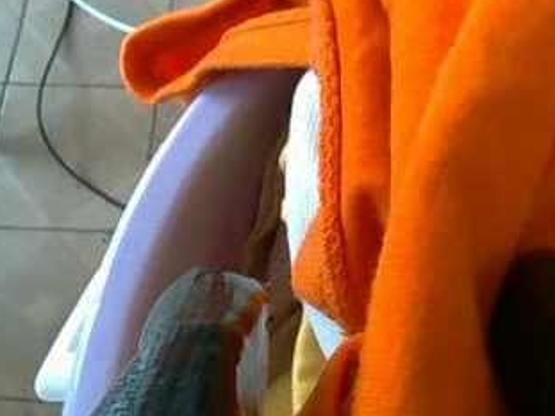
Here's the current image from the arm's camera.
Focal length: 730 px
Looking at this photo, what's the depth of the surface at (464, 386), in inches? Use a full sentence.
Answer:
The estimated depth of the surface at (464, 386) from the camera is 2.8 in.
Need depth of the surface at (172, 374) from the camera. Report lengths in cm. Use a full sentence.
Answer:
From the lens, the surface at (172, 374) is about 6.8 cm away.
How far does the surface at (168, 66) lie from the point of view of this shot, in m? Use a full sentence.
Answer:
From the lens, the surface at (168, 66) is about 0.221 m away.
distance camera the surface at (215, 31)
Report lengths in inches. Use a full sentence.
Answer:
The surface at (215, 31) appears at a camera distance of 8.4 in.
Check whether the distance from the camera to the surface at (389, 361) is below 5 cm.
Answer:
No.
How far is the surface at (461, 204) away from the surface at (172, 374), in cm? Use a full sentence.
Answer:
Going straight from the surface at (461, 204) to the surface at (172, 374) covers 3.5 cm.
